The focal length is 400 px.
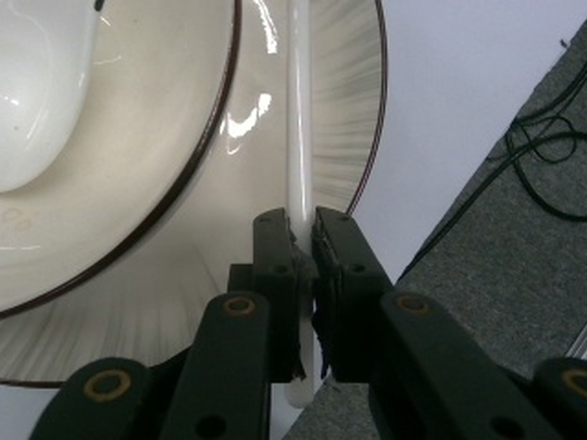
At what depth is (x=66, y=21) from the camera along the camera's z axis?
9.2 cm

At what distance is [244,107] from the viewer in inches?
5.16

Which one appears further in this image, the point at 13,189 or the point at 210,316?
the point at 13,189

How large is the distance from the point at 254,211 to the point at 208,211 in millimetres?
15

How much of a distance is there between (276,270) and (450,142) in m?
0.104

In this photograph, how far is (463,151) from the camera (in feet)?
0.505

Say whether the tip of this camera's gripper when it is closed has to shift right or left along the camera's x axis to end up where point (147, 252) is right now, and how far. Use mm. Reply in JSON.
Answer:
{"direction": "left", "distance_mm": 48}

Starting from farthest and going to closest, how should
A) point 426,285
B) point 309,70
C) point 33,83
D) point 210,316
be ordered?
1. point 426,285
2. point 309,70
3. point 33,83
4. point 210,316

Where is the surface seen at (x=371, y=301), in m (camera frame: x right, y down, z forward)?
(0.015, 0.016, 0.077)

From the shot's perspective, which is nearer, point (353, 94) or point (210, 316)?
point (210, 316)

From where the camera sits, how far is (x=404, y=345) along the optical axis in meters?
0.062

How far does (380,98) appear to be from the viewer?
11.7 cm

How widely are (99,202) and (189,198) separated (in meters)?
0.027

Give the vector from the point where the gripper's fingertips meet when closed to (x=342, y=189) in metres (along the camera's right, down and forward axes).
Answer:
(0.013, -0.015, 0.003)

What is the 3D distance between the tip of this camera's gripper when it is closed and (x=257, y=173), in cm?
3.1

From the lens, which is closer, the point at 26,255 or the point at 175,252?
the point at 26,255

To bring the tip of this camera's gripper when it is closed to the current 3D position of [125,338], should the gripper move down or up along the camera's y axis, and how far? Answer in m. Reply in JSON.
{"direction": "down", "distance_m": 0.029}

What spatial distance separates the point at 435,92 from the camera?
153mm

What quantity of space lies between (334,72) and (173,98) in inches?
1.95

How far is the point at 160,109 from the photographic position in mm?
118

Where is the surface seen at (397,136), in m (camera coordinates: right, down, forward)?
(0.038, -0.031, 0.150)

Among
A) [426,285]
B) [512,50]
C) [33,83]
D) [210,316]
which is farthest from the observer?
[426,285]

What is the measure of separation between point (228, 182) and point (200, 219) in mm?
15

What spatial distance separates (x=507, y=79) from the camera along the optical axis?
15.7cm

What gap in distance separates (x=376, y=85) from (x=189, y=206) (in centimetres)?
6.9

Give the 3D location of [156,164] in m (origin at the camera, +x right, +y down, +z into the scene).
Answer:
(-0.042, -0.017, 0.120)

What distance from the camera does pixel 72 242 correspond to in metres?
0.111
